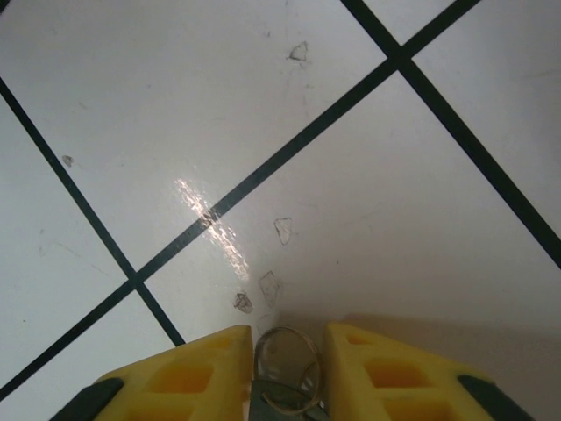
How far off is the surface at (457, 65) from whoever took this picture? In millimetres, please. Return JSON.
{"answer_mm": 81}
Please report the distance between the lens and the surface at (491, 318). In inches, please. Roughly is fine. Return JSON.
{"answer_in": 3}
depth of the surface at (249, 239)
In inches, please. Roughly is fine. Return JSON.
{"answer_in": 4}
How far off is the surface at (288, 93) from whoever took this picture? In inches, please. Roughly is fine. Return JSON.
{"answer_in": 4}
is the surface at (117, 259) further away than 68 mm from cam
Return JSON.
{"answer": true}
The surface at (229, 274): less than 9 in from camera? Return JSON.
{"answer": true}
